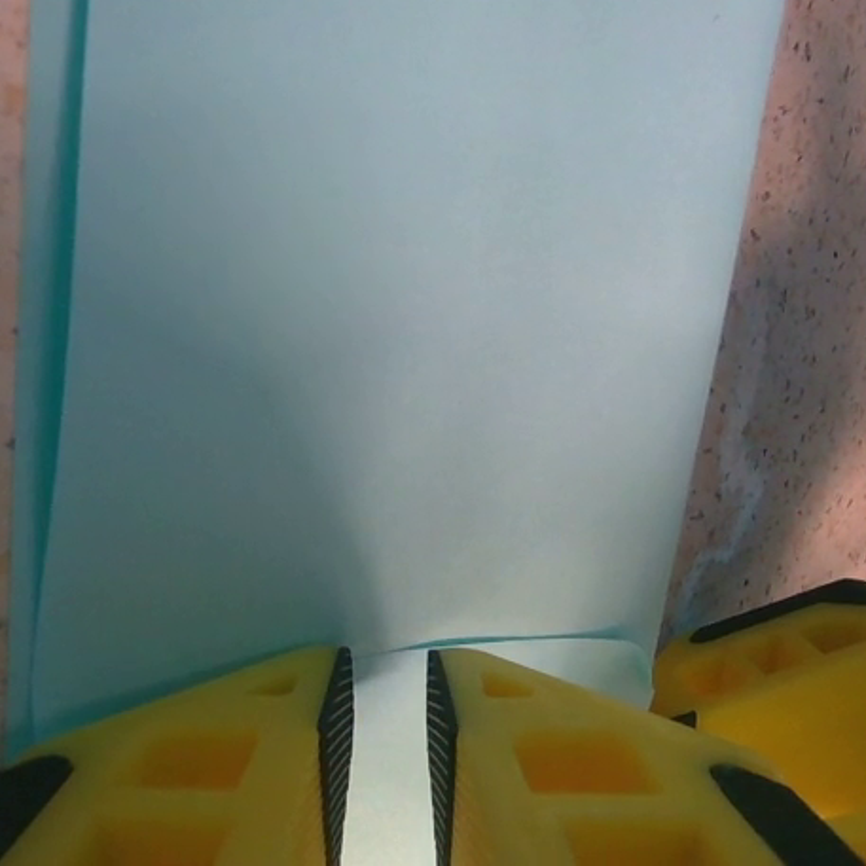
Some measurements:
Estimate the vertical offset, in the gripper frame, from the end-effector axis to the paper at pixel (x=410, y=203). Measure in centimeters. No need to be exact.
6 cm up.
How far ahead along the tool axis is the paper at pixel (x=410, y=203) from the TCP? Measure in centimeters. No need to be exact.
2 cm forward.
